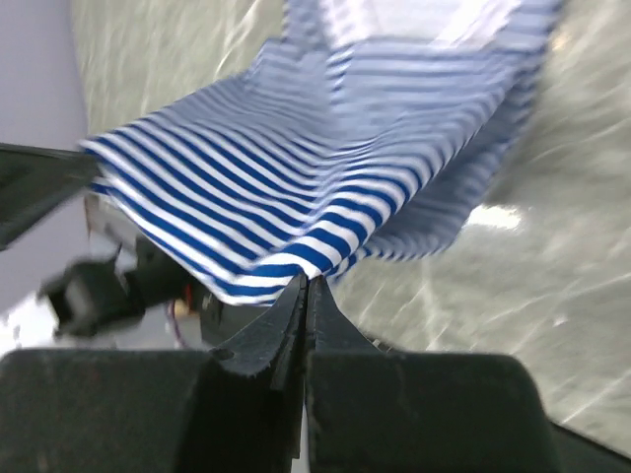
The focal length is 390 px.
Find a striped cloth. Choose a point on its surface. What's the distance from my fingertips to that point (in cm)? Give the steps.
Where the fingertips would meet: at (309, 282), depth ~ 14.9 cm
Striped cloth: at (386, 163), depth ~ 19.4 cm
Forward = object depth - fingertip depth = 19.4 - 14.9 = 4.5 cm
Right of the fingertips ~ 3.7 cm
Down from the fingertips ~ -5.4 cm
Distance = sqrt(forward**2 + right**2 + down**2) = sqrt(4.5**2 + 3.7**2 + (-5.4)**2) = 7.9 cm
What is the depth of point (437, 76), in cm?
24.0
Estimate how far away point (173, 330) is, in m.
0.58
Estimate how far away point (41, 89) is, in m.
0.59
